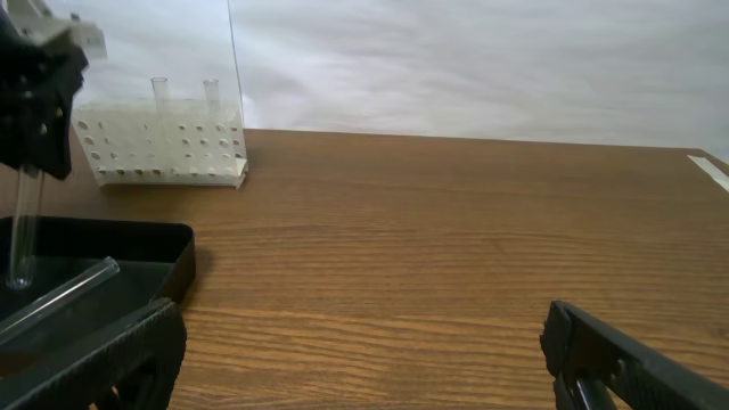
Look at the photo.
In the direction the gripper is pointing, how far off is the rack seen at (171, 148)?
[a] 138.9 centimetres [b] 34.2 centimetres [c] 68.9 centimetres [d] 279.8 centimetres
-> b
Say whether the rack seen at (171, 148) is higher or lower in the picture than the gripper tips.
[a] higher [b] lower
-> a
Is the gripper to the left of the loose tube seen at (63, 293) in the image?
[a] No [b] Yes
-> a
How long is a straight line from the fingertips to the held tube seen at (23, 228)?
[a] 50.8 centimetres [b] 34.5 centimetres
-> b
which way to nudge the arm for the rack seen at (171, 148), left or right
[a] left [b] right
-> a
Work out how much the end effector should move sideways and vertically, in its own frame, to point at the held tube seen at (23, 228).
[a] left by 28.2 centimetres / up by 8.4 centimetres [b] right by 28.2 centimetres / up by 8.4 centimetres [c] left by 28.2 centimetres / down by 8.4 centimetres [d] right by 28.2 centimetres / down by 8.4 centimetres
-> c
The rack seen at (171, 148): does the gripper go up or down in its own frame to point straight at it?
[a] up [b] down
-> b
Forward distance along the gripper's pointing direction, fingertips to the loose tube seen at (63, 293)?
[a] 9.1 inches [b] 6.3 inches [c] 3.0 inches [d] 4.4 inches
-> b
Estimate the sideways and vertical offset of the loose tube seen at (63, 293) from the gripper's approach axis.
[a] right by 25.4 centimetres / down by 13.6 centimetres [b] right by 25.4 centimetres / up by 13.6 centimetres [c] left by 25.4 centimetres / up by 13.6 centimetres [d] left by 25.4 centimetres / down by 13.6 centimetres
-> d
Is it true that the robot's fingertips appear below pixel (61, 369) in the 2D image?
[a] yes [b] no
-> b
